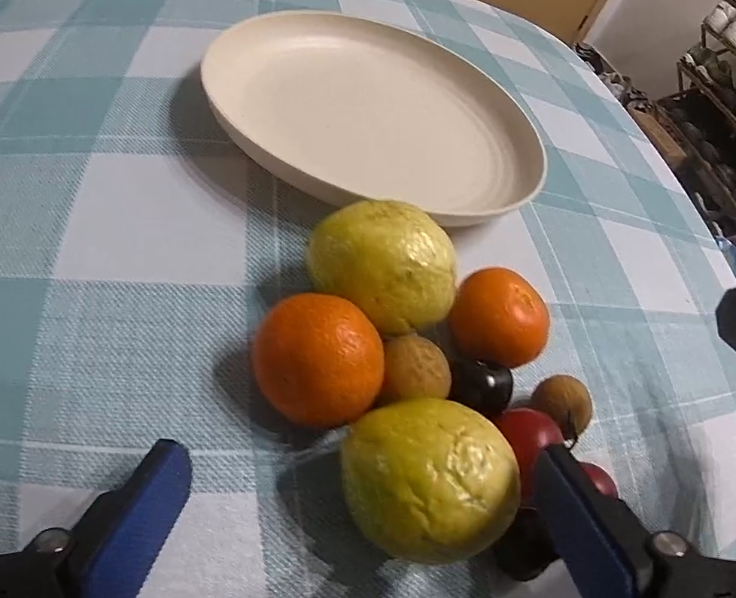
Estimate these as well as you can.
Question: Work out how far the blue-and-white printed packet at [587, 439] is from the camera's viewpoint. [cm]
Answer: I can't find the blue-and-white printed packet in this picture.

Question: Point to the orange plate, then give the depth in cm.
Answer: There isn't an orange plate in this view.

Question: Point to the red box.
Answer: The camera can't see the red box from here.

Question: Would you say the spot at [126, 529] or the spot at [487, 7] is farther from the camera?
Answer: the spot at [487, 7]

